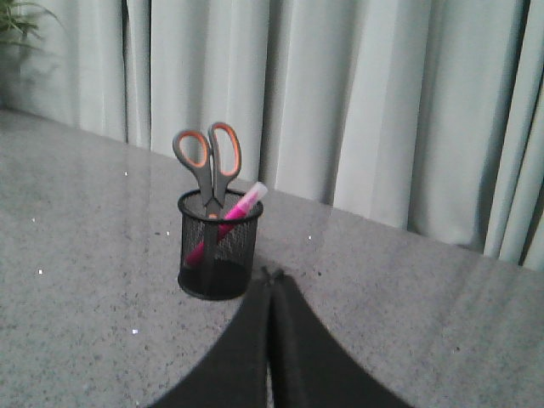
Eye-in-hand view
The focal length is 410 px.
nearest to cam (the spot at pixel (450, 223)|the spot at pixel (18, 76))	The spot at pixel (450, 223).
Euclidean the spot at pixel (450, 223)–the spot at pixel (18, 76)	1062 millimeters.
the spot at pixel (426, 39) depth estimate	615 millimeters.
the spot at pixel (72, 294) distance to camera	422 millimeters.
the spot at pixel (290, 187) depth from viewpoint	772 millimeters.
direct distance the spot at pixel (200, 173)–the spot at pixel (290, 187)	324 millimeters.
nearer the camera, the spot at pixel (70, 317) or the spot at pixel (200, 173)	The spot at pixel (70, 317).
